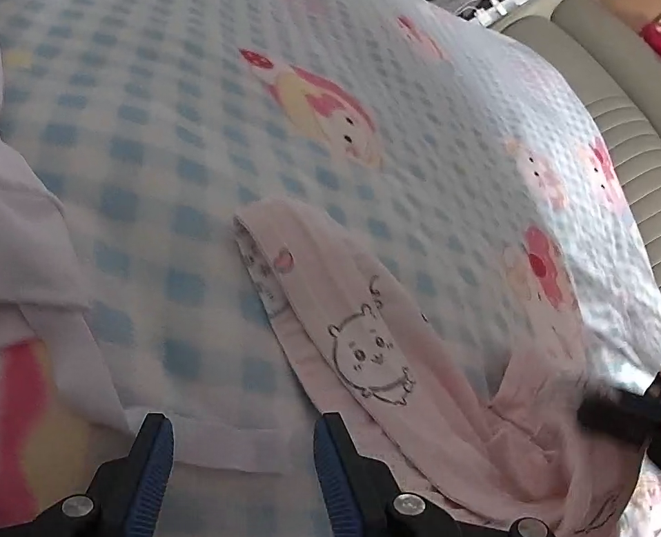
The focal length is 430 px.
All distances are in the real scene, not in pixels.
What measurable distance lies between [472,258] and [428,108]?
9.65 inches

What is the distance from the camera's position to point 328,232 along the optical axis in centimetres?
20.1

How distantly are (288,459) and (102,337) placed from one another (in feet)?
0.258

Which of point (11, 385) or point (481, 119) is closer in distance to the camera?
point (11, 385)

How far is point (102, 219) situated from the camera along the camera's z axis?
0.141 metres

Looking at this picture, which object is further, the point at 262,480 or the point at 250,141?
the point at 250,141

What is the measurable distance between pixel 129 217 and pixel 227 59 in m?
0.179

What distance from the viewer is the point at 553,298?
1.442 feet

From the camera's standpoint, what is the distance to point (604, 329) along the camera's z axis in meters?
0.507

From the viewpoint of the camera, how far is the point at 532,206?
21.87 inches

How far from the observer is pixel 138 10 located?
24.8 cm

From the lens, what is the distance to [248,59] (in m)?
0.290

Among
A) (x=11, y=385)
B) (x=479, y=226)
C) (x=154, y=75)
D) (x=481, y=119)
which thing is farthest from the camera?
(x=481, y=119)

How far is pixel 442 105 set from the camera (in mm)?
534

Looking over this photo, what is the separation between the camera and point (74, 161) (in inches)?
5.75

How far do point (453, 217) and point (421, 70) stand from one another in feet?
1.135

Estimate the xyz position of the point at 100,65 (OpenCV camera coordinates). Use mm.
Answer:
(-120, -118, 192)

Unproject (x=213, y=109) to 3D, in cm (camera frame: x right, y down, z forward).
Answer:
(-6.3, -9.3, 22.6)

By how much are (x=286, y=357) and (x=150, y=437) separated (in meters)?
0.079

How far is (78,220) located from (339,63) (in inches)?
13.36

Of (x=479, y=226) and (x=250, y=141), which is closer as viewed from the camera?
(x=250, y=141)

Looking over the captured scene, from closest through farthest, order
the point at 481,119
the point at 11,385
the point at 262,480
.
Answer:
the point at 11,385 < the point at 262,480 < the point at 481,119

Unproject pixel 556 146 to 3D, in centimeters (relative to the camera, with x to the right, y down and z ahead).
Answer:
(46.0, -24.7, 74.1)
